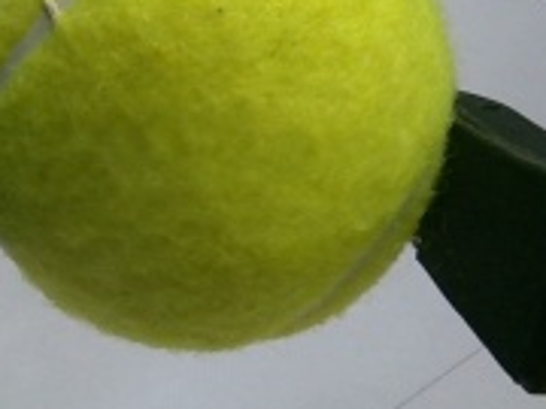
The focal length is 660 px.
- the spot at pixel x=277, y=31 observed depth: 7.5 cm
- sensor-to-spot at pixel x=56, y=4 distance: 7.3 cm
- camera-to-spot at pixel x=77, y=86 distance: 7.4 cm
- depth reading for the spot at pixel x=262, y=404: 27.4 cm
